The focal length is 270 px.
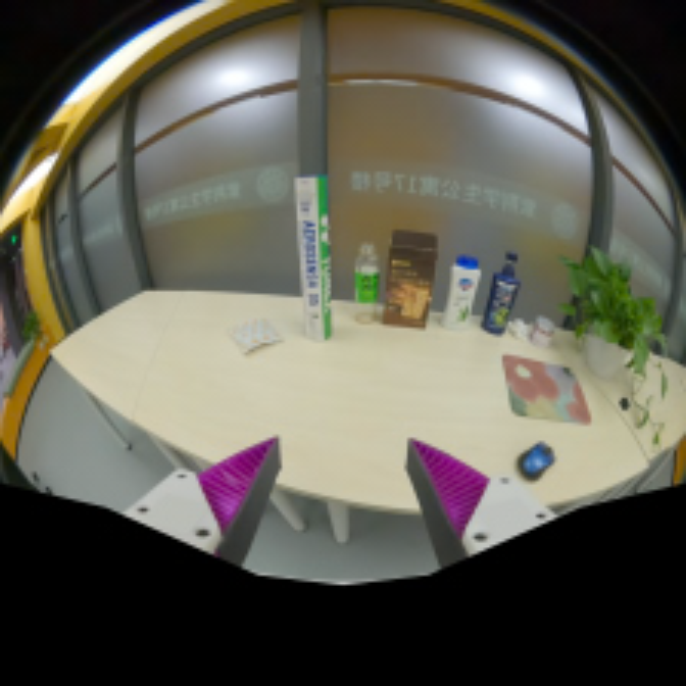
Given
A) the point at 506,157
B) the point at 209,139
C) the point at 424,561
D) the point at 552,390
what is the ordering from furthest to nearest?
the point at 424,561 > the point at 209,139 > the point at 506,157 > the point at 552,390

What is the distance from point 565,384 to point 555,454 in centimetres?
24.0

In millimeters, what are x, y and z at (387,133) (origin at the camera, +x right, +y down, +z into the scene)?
(127, -602, 587)

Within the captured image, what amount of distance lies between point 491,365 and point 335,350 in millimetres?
382

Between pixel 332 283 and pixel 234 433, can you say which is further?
pixel 332 283

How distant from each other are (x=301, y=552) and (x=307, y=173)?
4.398ft

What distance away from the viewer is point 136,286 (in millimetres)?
1023

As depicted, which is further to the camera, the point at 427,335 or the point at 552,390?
the point at 427,335

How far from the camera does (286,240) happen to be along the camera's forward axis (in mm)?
852

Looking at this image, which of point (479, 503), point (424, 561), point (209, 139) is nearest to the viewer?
point (479, 503)

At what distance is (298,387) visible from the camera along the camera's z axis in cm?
53.8

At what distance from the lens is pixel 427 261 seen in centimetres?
59.3

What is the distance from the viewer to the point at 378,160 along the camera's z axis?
64.8 cm

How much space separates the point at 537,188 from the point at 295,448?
95.5cm

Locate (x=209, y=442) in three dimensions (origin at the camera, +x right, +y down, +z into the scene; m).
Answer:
(-0.243, 0.182, 0.419)

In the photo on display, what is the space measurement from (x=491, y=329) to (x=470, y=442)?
1.275 feet

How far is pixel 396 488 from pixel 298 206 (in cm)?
53.4

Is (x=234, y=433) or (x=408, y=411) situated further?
(x=408, y=411)

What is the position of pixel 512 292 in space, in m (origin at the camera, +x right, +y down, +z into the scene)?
(0.445, -0.130, 0.594)

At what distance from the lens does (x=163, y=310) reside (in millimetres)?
836

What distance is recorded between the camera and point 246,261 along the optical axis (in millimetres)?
929

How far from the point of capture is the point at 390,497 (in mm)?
345

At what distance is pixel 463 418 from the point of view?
0.459 m
